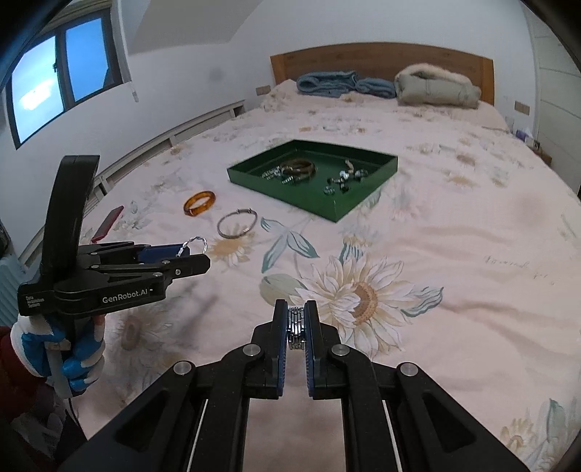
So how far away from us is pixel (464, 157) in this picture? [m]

0.426 meters

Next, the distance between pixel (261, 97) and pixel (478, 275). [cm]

234.2 centimeters

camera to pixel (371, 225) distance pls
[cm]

29.5 centimeters

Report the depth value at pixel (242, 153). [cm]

66.7 centimeters

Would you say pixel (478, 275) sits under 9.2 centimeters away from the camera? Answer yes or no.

no

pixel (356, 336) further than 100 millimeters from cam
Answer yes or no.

yes

